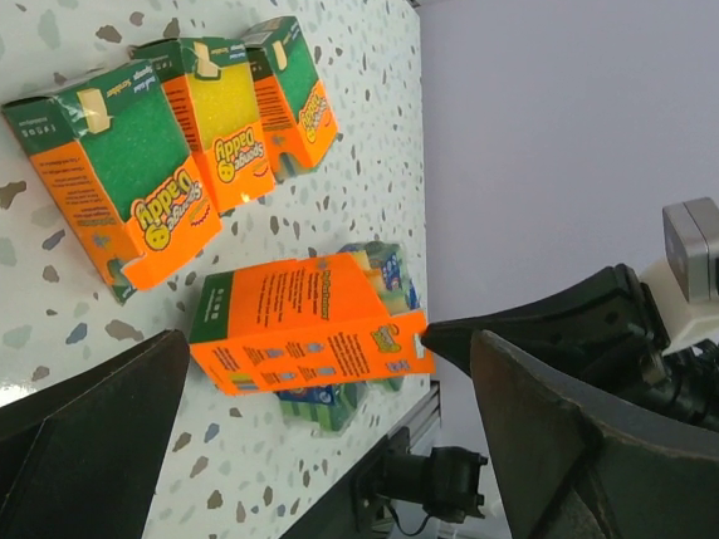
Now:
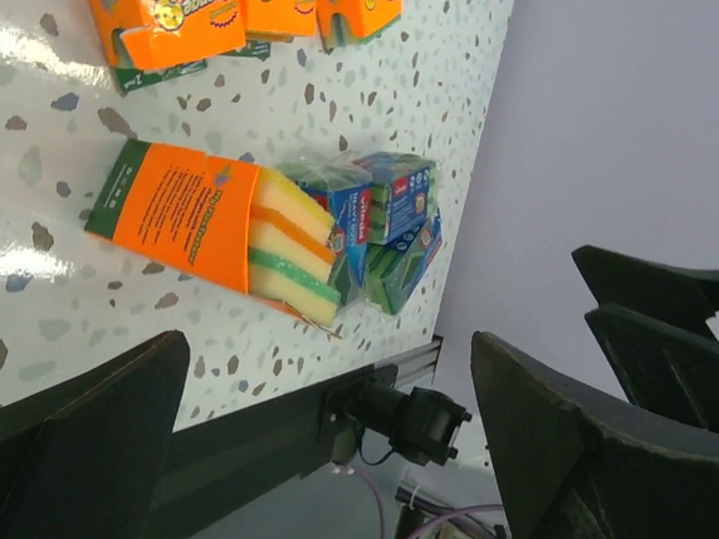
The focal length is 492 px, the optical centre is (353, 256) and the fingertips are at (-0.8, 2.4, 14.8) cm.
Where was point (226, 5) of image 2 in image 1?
[200, 203]
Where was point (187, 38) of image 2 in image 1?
[176, 248]
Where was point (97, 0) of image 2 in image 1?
[88, 239]
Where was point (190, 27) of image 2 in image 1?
[176, 237]
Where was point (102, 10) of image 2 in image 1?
[95, 247]
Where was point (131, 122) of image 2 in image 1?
[134, 324]
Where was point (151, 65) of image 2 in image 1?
[151, 284]
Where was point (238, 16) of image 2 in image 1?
[211, 207]
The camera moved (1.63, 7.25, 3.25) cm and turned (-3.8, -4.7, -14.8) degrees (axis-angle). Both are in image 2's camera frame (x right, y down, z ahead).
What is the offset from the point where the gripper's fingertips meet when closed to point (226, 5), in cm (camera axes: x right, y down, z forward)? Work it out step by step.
Same point in image 1: (200, 203)
Lens distortion: small
Corrected for the turn = (200, 203) rotated by (3.8, 4.7, 14.8) degrees = (264, 139)
Parallax in y = 139 − 5 = 134 px
Pixels from centre = 139 − 256 = -117 px
Depth = (focal length × move down − pixels from centre × move ahead) / parallax = (492 × 7.25 − (-117) × 3.25) / 134 = (3567 − (-380.25)) / 134 = 3947.25 / 134 = 29.5 cm
Right of the camera ≈ -7.7 cm
Down from the camera ≈ -15.2 cm
From the fingertips = (right, down, depth) − fingertips = (-7.7, -15.2, 29.5) − (-0.8, 2.4, 14.8) = (-6.9, -17.6, 14.7) cm
Between the fingers? no
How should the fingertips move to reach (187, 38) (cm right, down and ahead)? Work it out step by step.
Same point in image 1: (176, 248)
Lens distortion: small
Corrected for the turn = (176, 248) rotated by (3.8, 4.7, 14.8) degrees = (231, 177)
Parallax in y = 177 − 38 = 139 px
Pixels from centre = 177 − 256 = -79 px
Depth = (focal length × move down − pixels from centre × move ahead) / parallax = (492 × 7.25 − (-79) × 3.25) / 139 = (3567 − (-256.75)) / 139 = 3823.75 / 139 = 27.5 cm
Right of the camera ≈ -9.4 cm
Down from the camera ≈ -12.4 cm
From the fingertips = (right, down, depth) − fingertips = (-9.4, -12.4, 27.5) − (-0.8, 2.4, 14.8) = (-8.6, -14.8, 12.7) cm
Between the fingers? no
